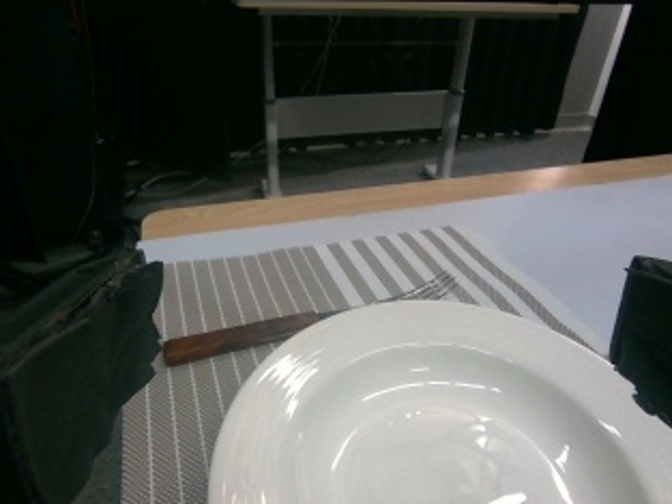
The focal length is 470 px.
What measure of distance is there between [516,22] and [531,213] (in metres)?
2.022

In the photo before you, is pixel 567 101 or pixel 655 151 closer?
pixel 655 151

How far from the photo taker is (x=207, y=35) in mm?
1498

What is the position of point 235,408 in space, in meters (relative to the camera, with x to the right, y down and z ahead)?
(-0.047, 0.072, 0.215)

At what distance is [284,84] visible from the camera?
1797 mm

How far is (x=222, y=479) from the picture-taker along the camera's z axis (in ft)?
0.618

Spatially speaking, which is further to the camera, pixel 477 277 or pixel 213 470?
pixel 477 277

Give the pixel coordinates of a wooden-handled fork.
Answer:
(303, 322)

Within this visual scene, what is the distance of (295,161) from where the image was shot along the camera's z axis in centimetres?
210.2

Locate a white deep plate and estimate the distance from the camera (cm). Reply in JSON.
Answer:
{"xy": [443, 423], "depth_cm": 24.2}

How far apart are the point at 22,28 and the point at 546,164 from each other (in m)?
2.049

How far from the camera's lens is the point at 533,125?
2.452 meters

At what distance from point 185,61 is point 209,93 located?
0.414ft

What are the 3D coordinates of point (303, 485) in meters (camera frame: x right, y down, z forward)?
(-0.014, 0.105, 0.207)

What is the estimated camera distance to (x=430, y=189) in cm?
55.3

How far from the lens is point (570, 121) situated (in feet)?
8.449

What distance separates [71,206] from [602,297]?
4.591 feet

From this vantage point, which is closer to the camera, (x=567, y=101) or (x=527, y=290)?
(x=527, y=290)

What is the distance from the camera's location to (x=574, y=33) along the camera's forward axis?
87.60 inches
